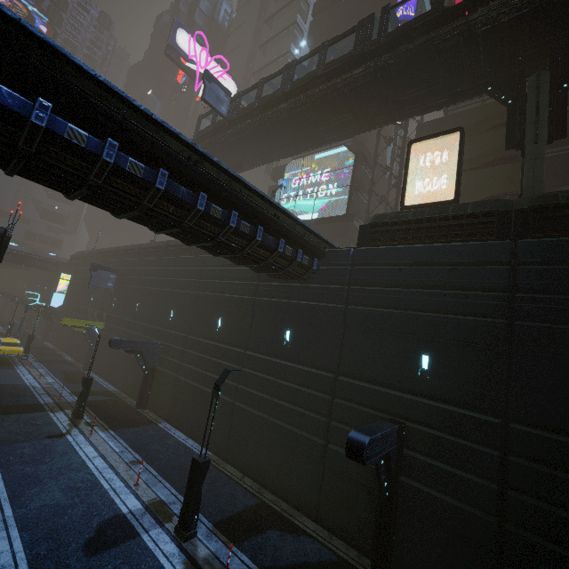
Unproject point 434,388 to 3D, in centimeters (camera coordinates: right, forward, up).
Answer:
(548, 1040, -382)

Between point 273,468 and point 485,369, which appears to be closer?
point 485,369

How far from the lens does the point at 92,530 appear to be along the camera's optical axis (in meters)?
9.30

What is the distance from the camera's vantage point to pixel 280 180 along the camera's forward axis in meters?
34.1

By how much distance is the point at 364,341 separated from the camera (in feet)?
40.7

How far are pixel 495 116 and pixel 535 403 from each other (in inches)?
883

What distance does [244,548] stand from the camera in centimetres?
973

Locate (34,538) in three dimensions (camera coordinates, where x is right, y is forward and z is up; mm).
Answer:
(-7574, 8609, -7681)

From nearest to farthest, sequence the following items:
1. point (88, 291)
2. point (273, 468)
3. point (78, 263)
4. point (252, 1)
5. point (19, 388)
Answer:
point (273, 468) → point (19, 388) → point (88, 291) → point (78, 263) → point (252, 1)

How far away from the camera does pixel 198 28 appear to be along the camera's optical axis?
68500mm

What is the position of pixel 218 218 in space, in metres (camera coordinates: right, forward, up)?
(-2.23, 9.59, 2.23)

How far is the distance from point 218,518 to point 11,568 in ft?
19.6

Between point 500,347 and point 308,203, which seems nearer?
point 500,347

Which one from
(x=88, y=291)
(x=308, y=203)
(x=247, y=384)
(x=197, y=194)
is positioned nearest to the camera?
(x=197, y=194)

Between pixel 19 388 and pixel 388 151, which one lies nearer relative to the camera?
pixel 19 388

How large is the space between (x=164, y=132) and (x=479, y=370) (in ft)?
40.5

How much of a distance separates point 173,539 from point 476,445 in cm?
1047

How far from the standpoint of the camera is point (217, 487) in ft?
42.4

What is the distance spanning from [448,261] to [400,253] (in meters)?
1.87

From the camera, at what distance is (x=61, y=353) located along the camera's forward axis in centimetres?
3478

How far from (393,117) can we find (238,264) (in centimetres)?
1581

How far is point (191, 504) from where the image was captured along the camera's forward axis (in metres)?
9.66

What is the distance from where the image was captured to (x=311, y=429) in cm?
1273
